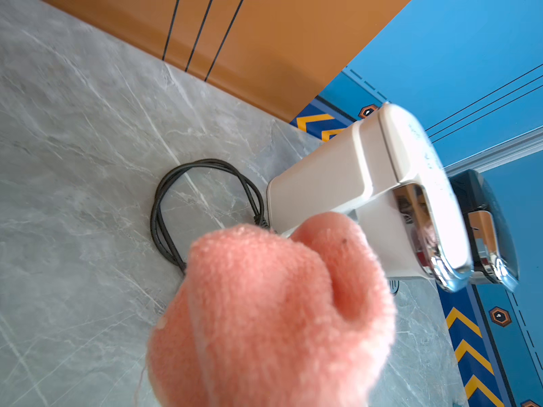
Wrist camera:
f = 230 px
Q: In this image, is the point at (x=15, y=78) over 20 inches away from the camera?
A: Nope.
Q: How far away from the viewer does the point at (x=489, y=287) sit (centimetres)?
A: Roughly 62.3 centimetres.
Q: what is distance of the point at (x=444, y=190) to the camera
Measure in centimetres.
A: Roughly 23.3 centimetres.
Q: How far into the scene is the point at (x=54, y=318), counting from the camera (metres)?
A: Roughly 0.223 metres.
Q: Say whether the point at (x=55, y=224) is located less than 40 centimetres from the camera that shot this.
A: Yep.
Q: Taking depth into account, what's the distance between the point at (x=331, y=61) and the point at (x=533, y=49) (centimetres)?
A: Roughly 37.1 centimetres.
